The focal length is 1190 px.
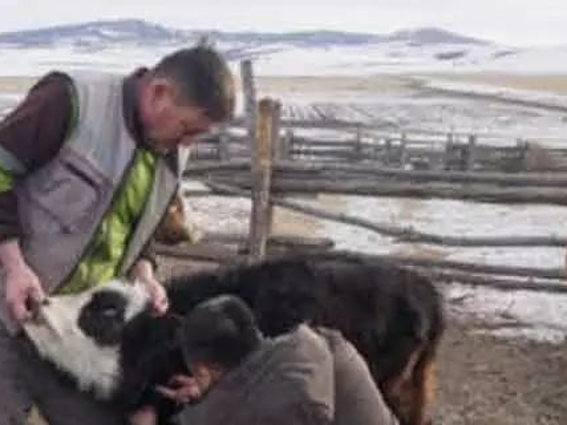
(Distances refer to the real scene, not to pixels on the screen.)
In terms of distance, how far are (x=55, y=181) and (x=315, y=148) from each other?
1103 inches

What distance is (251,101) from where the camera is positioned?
1492 centimetres

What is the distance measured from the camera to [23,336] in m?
3.64

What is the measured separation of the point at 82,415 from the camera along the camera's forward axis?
149 inches

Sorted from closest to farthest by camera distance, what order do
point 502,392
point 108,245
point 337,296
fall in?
1. point 108,245
2. point 337,296
3. point 502,392

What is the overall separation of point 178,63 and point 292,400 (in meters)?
1.04

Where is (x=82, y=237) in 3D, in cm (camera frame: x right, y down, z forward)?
(-62, 7, 368)

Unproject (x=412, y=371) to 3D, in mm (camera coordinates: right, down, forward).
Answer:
(516, 639, 4821)

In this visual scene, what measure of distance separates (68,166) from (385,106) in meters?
68.1

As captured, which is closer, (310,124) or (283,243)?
(283,243)

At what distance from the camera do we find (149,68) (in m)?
3.69

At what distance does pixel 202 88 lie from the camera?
11.3 feet

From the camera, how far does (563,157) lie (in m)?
31.3

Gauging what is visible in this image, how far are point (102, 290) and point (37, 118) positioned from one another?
62 centimetres

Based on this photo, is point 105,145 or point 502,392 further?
point 502,392

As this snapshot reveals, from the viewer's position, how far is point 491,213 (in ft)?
64.1

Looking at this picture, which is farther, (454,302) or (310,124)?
(310,124)

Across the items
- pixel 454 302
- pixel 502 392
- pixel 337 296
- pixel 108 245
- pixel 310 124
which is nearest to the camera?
pixel 108 245

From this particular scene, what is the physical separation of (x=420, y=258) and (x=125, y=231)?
7549 mm

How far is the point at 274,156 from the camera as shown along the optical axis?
36.6 feet

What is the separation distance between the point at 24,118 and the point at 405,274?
1947mm

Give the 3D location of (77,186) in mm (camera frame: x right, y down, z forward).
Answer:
(-625, -80, 3605)

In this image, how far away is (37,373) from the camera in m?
3.70
